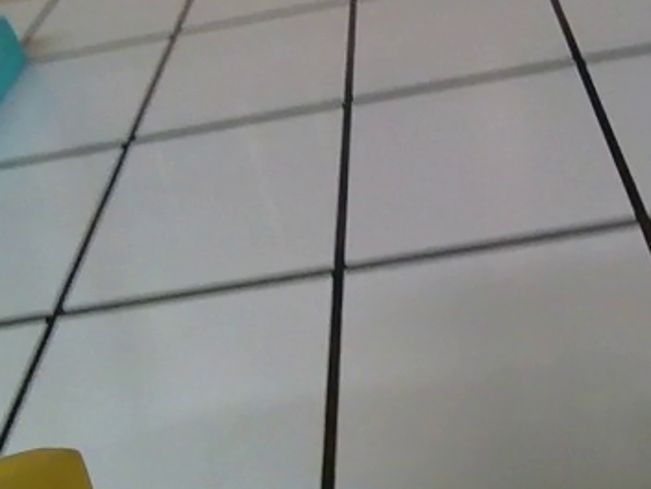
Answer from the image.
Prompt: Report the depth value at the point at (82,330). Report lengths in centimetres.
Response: about 26 centimetres

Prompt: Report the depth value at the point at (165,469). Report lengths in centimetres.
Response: about 21 centimetres

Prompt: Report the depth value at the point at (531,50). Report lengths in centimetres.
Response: about 31 centimetres

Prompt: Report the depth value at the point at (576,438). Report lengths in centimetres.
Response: about 18 centimetres

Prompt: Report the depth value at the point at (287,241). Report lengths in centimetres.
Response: about 26 centimetres

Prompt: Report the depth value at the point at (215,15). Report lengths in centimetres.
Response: about 41 centimetres

